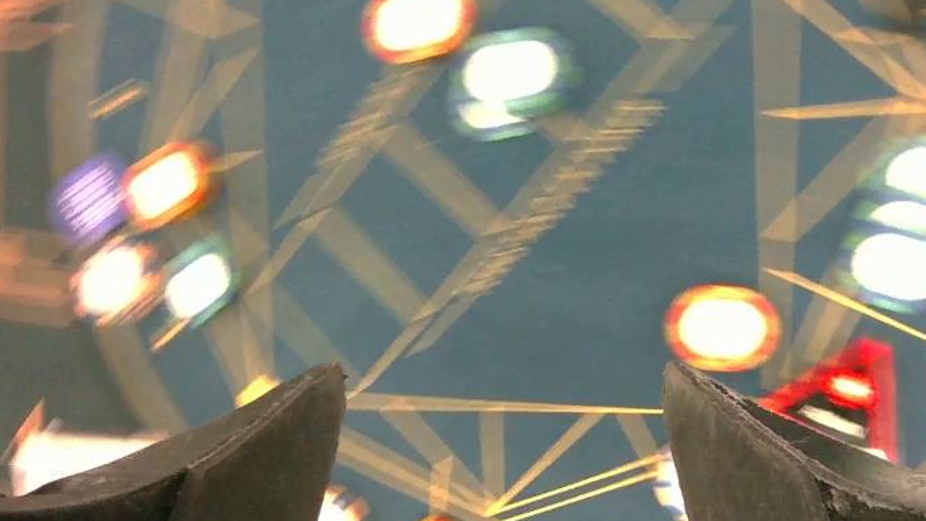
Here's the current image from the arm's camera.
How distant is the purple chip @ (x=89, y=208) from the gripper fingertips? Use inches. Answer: It measures 14.8 inches.
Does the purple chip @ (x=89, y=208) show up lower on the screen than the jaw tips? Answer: No.
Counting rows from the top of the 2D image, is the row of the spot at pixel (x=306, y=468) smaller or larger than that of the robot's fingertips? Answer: The row number is larger for the spot at pixel (x=306, y=468).
